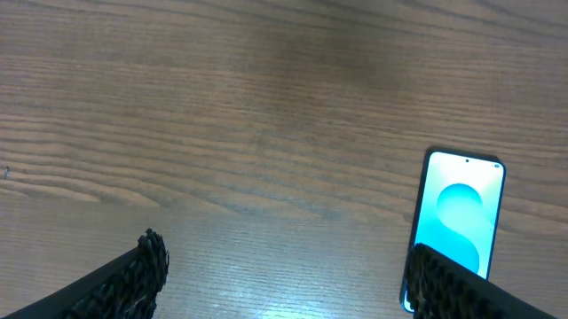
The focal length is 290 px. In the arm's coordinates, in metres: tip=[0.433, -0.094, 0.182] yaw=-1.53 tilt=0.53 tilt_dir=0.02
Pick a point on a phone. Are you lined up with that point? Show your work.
Phone: pixel (462, 181)
Where the gripper would land: (282, 207)
Offset right in the image ≈ 0.172 m
Offset up in the image ≈ 0.028 m
Image right, in the arm's axes = (cos(yaw), sin(yaw)) = (cos(-1.53), sin(-1.53)) = (0.041, -0.999)
Image up, in the arm's axes = (-sin(yaw), cos(yaw)) = (0.999, 0.041)
Move = offset right · image right + offset up · image up = 0.172 · (0.041, -0.999) + 0.028 · (0.999, 0.041) = (0.035, -0.171) m
New position = tip + move = (0.433, -0.094) + (0.035, -0.171) = (0.468, -0.265) m
Distance to move = √(0.035² + (-0.171)²) = 0.175 m
Lined up (within 0.02 m)? 0.175 ≥ 0.02, so no
